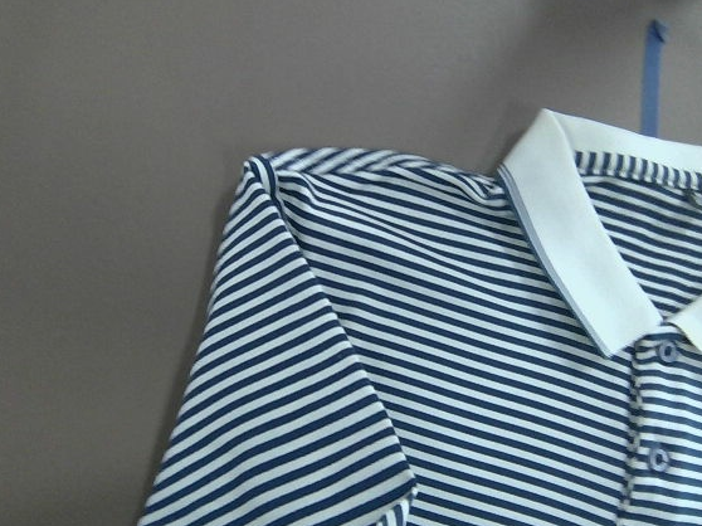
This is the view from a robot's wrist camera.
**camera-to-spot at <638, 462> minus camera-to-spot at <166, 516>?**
0.048 metres

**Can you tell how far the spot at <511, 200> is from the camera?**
0.278 metres

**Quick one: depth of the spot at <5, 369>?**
0.222 metres

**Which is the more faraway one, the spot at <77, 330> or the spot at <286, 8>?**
The spot at <286, 8>

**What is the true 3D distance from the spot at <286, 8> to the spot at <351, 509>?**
0.224 metres

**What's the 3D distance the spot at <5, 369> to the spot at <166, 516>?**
0.085 metres

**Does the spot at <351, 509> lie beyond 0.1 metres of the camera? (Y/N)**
Y

